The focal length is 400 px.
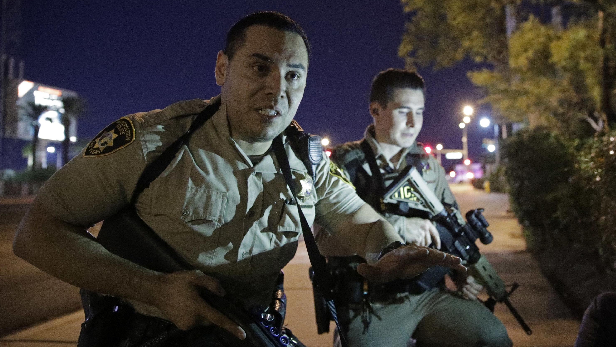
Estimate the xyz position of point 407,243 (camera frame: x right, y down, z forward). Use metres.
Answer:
(0.51, 0.36, 2.06)

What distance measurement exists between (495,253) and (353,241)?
17.3ft

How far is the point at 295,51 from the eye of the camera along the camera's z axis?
5.39ft

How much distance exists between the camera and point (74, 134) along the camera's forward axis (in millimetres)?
58760

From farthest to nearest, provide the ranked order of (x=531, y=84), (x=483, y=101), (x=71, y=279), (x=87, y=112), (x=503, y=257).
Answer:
(x=87, y=112) > (x=483, y=101) > (x=531, y=84) > (x=503, y=257) > (x=71, y=279)

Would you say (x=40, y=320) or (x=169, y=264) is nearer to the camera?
(x=169, y=264)

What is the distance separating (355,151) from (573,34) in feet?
20.8

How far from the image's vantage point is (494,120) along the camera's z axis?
12247mm

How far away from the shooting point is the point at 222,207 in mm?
1519

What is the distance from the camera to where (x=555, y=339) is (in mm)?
3133

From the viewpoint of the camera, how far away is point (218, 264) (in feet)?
4.95

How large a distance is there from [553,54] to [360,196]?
6.91 m

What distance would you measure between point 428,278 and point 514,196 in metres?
5.53

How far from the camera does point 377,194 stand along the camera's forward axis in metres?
2.41

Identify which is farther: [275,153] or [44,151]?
[44,151]

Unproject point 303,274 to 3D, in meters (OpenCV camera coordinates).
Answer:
(-0.06, 1.36, 5.41)

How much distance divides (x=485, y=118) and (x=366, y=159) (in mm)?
17076

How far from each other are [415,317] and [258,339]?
1.21 metres

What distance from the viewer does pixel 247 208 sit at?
5.19 feet

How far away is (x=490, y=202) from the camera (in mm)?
14045

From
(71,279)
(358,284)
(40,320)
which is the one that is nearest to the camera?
(71,279)

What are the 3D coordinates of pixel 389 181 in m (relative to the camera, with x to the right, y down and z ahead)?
(0.51, 0.05, 2.51)

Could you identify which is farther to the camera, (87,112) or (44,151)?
(44,151)
